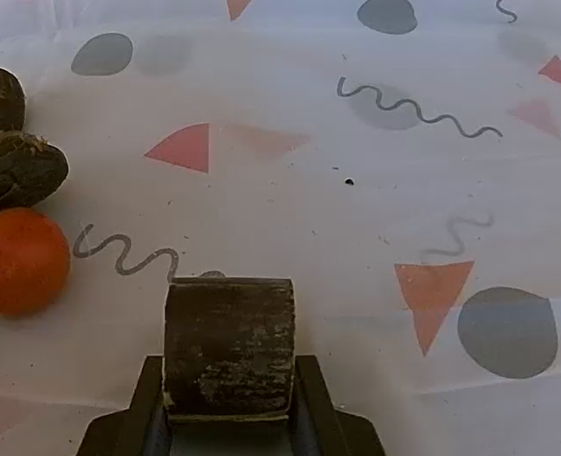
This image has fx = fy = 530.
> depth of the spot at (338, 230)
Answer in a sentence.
The image puts the spot at (338, 230) at a depth of 161 millimetres.
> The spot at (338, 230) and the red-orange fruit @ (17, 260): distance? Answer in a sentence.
The distance separating the spot at (338, 230) and the red-orange fruit @ (17, 260) is roughly 92 millimetres.
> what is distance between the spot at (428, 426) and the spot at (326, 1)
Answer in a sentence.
The real-world distance between the spot at (428, 426) and the spot at (326, 1) is approximately 201 millimetres.
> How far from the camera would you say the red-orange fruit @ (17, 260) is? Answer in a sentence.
Along the camera's viewing axis, the red-orange fruit @ (17, 260) is 126 millimetres out.
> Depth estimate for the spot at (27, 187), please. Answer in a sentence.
By my estimate, the spot at (27, 187) is 142 millimetres from the camera.
